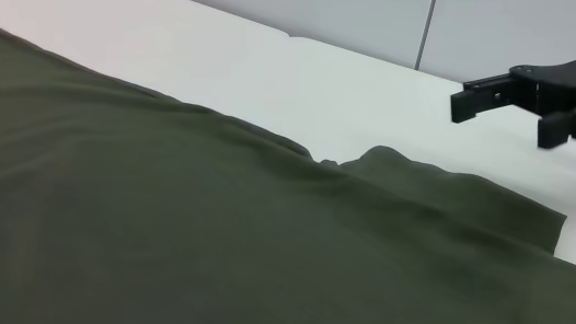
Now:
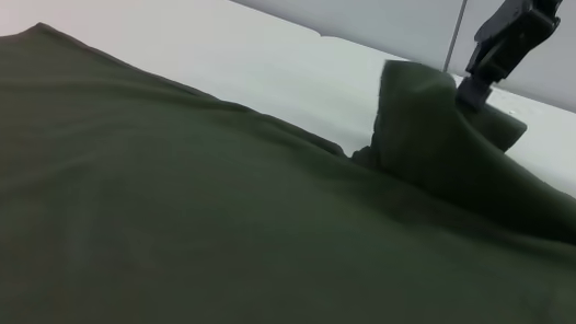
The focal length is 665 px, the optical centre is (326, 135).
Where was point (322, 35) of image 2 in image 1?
[291, 36]
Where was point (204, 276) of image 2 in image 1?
[160, 286]
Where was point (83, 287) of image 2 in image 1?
[28, 301]
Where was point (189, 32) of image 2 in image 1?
[152, 34]
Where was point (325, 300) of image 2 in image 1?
[290, 307]
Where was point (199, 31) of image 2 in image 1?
[162, 33]
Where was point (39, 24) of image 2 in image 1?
out of view
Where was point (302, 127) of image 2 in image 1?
[269, 128]
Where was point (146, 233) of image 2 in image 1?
[98, 242]
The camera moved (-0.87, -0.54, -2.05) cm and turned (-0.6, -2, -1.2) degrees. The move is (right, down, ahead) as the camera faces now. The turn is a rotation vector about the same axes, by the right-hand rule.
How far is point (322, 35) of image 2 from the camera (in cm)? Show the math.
Match in image 1: (291, 36)
Lens distortion: small
Corrected for the turn = (291, 36) rotated by (0.6, 2, 1.2) degrees = (316, 29)
Shift in x = 316 - 322 = -6 px, too small to triangulate
Estimated depth ~ 96.9 cm
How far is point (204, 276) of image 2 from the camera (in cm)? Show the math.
Match in image 1: (160, 286)
Lens distortion: small
Corrected for the turn = (160, 286) rotated by (0.6, 2, 1.2) degrees = (182, 274)
Shift in x = 182 - 204 = -22 px
Pixels from centre = 182 - 326 = -144 px
Depth = (focal length * move right - pixels from centre * move ahead) / shift = (665 * (-0.87) - (-144) * (-2.05)) / (-22) = (-578.55 - 295.2) / (-22) = -873.75 / (-22) = 39.7 cm
